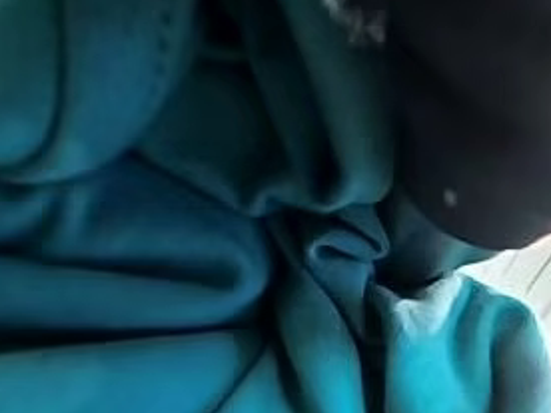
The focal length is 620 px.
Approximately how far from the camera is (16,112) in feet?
0.285

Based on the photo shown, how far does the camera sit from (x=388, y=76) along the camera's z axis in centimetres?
9.0

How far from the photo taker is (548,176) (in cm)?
8.9

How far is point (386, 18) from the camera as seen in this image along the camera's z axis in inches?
3.40

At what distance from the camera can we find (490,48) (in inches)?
3.17

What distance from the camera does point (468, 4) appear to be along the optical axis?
7.8 centimetres

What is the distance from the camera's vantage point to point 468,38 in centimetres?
8.1

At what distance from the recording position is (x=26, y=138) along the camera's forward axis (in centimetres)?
8.8

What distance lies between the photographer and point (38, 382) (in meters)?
0.091
